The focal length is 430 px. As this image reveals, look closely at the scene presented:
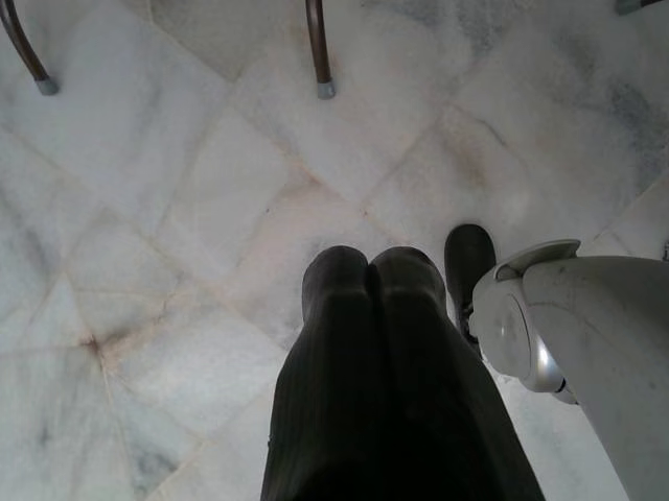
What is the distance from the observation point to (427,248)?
0.626 metres

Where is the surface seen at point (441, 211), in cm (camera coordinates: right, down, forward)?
(15.0, -5.5, 62.0)

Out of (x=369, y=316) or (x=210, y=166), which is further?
(x=210, y=166)

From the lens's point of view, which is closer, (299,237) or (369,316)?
(369,316)

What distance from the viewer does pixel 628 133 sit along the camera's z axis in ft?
1.914

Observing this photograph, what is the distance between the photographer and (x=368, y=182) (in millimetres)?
629

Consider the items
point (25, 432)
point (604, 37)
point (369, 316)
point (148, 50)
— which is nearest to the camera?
point (369, 316)

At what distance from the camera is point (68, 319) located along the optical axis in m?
0.721

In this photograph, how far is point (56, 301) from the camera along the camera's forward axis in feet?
2.367

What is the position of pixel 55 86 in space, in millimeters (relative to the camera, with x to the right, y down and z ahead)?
(-450, -261, 679)

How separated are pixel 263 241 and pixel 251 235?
0.022 meters

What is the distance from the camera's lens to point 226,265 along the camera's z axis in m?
0.668

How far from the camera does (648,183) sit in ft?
1.923

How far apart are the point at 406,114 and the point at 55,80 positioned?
0.562 m

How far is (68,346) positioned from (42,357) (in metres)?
0.058

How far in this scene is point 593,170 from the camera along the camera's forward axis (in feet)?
1.946

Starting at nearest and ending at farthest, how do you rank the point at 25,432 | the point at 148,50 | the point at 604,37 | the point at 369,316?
the point at 369,316 → the point at 604,37 → the point at 148,50 → the point at 25,432

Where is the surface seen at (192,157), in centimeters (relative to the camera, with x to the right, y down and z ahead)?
(-22.4, -14.3, 66.0)

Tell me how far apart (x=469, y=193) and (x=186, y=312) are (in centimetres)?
47.5

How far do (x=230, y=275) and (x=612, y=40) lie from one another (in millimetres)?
637

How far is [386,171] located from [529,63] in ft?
0.809

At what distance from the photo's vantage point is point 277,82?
63.6 cm

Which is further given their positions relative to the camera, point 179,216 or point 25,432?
point 25,432
